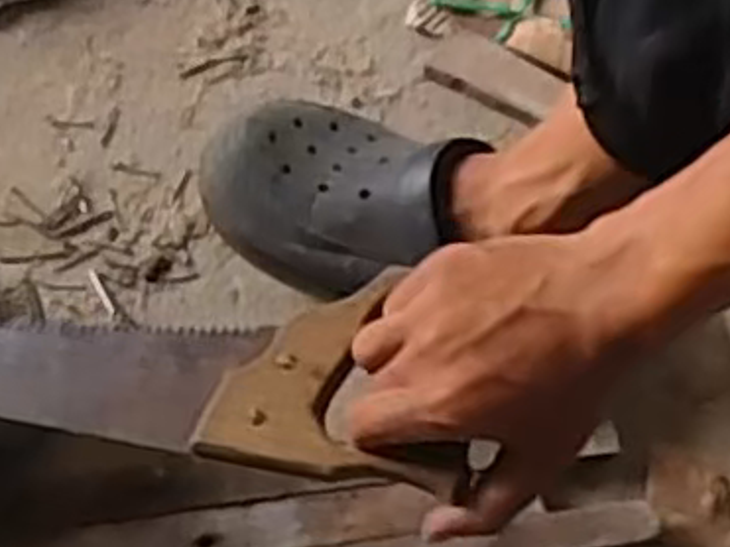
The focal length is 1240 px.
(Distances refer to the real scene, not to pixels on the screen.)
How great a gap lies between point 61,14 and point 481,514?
0.533m

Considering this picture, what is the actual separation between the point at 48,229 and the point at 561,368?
430 mm

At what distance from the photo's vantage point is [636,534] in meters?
0.701

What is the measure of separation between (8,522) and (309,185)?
259mm

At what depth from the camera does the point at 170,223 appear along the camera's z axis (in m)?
0.807

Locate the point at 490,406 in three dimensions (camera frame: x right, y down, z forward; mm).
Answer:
(48, 51, 478)

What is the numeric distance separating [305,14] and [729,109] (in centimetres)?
42.2

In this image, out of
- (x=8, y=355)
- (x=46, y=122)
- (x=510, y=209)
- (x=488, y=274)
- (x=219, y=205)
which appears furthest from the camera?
(x=46, y=122)

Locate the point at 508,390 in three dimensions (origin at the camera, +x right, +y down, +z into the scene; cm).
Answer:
(5.5, 4.5, 47.8)

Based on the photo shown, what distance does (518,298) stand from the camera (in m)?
0.488

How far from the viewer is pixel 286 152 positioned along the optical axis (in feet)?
2.439

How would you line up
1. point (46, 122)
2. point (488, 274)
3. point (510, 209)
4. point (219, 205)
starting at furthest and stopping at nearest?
1. point (46, 122)
2. point (219, 205)
3. point (510, 209)
4. point (488, 274)

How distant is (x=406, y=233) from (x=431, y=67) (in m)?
0.197

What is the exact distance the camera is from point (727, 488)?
747 millimetres

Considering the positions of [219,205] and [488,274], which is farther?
[219,205]

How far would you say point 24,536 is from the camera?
0.689 metres

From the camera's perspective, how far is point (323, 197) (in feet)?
2.400

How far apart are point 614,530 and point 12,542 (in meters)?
0.337

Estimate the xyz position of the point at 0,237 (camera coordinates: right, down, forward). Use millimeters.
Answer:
(-237, -24, 795)

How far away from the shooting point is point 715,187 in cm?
43.1

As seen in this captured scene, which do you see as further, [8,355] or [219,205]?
[219,205]

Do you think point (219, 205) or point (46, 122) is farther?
point (46, 122)

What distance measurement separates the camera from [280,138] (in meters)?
0.746
